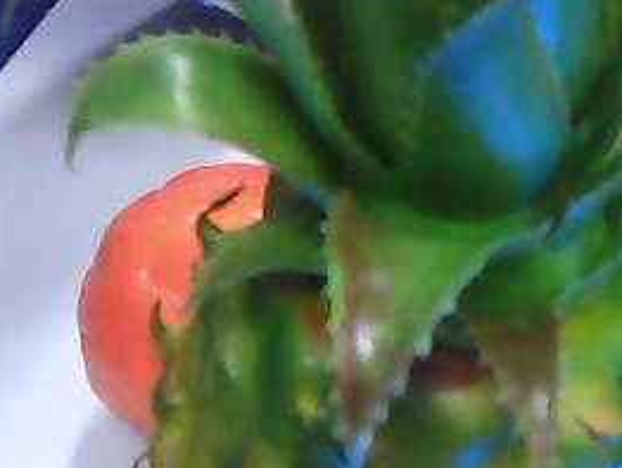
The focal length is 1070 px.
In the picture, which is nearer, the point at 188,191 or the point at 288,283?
the point at 288,283

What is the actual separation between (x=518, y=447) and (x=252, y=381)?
0.038m

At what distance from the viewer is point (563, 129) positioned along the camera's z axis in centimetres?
13.0

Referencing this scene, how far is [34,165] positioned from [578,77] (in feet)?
1.041

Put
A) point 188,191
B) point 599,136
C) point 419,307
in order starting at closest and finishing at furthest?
point 419,307, point 599,136, point 188,191

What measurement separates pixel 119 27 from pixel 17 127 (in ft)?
0.301

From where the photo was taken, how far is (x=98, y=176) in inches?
16.09

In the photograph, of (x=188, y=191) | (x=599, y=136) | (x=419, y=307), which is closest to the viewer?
(x=419, y=307)

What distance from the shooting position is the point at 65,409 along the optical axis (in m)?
0.313

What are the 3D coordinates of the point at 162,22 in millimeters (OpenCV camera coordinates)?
(-68, -97, 513)

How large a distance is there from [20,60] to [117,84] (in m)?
0.355

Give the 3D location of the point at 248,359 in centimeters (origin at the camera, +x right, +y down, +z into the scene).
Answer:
(-0.9, 1.8, 15.1)

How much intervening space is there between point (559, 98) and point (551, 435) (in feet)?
0.136

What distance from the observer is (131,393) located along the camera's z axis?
0.846 ft

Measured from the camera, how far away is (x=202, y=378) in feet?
0.519

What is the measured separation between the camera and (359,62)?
0.417 feet

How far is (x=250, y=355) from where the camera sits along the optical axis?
0.151 m

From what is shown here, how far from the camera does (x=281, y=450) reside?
14.9cm

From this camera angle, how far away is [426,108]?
12.2 centimetres

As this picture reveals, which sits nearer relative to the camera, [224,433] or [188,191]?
[224,433]

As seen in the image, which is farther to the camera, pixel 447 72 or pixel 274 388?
pixel 274 388

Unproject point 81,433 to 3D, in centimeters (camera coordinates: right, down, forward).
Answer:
(-6.3, 5.6, 30.4)

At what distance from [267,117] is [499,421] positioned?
49 mm
